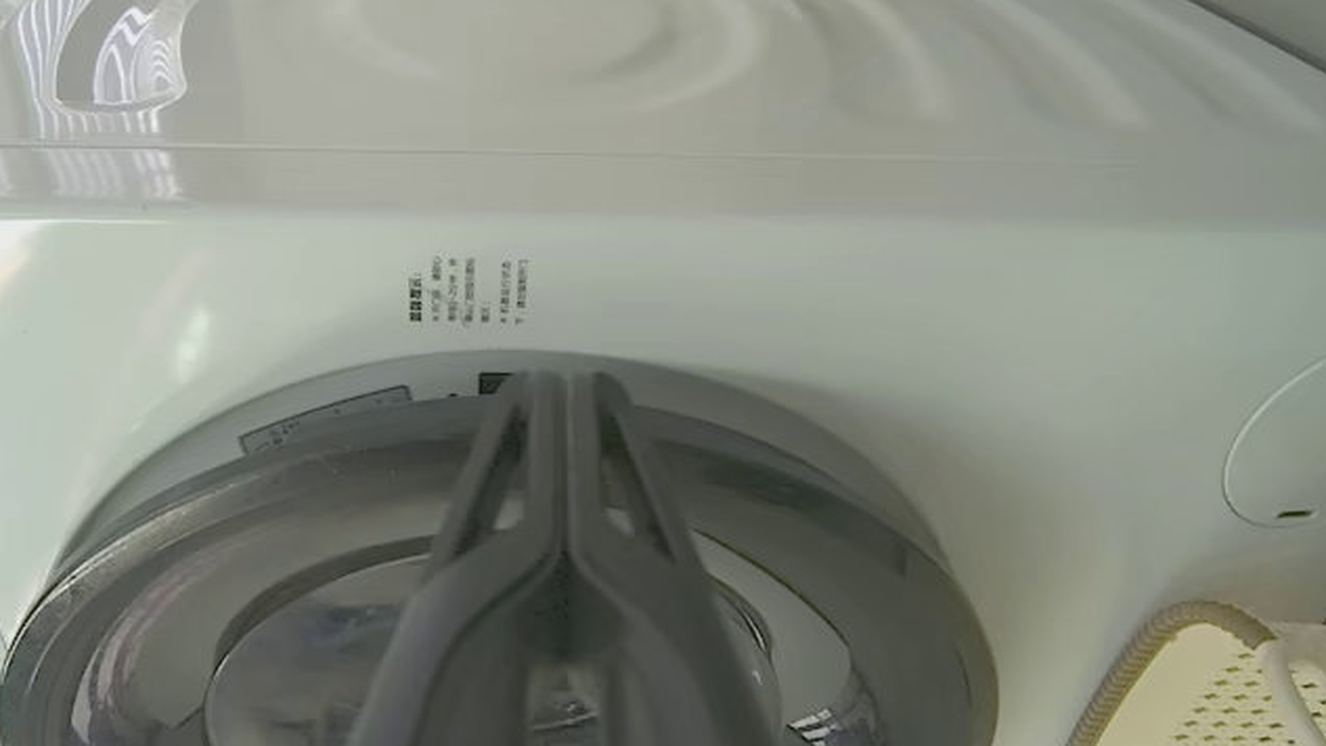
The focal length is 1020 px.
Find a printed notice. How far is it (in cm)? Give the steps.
Location: (463, 292)
Opposite edges: (405, 290), (528, 290)
Apparent span = 528 - 405 = 123 px
True span ≈ 4.5 cm
Depth = focal length × true span / apparent span = 1020 × 4.5 / 123 = 37.3 cm
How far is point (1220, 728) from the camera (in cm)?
50.0
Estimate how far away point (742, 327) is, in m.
0.39
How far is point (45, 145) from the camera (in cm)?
39.2
